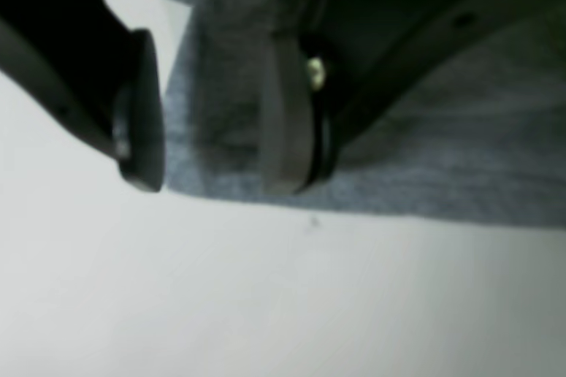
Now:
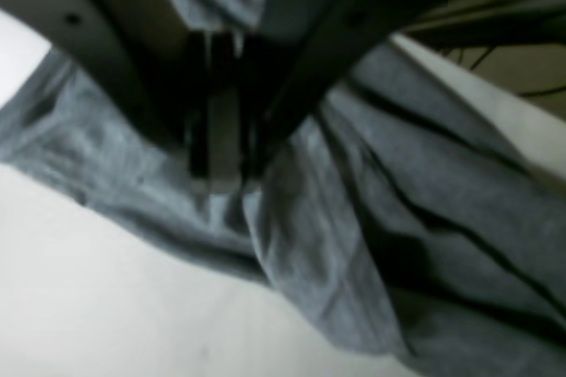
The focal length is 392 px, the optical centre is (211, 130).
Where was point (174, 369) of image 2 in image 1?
[262, 264]
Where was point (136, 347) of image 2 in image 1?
[191, 243]
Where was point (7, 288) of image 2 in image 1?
out of view
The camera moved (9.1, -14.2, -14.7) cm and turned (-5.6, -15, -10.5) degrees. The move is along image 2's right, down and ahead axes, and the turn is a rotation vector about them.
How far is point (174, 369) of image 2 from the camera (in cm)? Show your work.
In image 1: (262, 264)
Lens distortion: small
Without the rotation = (262, 264) rotated by (5.6, 15, 10.5) degrees = (345, 246)
Disparity in x = 345 - 174 = 171 px
Pixels from centre = 345 - 211 = 134 px
Depth = (focal length * move right - pixels from centre * move ahead) / disparity = (392 * 9.1 - 134 * (-14.7)) / 171 = (3567.2 - (-1969.8)) / 171 = 5537 / 171 = 32.4 cm
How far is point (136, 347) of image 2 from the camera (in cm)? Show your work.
In image 1: (191, 243)
Lens distortion: small
Without the rotation = (191, 243) rotated by (5.6, 15, 10.5) degrees = (277, 208)
Disparity in x = 277 - 136 = 141 px
Pixels from centre = 277 - 211 = 66 px
Depth = (focal length * move right - pixels from centre * move ahead) / disparity = (392 * 9.1 - 66 * (-14.7)) / 141 = (3567.2 - (-970.2)) / 141 = 4537.4 / 141 = 32.2 cm
